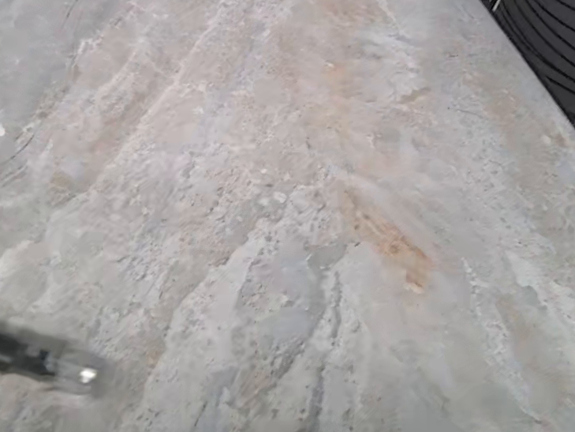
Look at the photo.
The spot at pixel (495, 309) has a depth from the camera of 226 millimetres.
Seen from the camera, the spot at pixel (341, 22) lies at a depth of 341 millimetres.
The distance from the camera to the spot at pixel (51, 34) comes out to 264 millimetres.
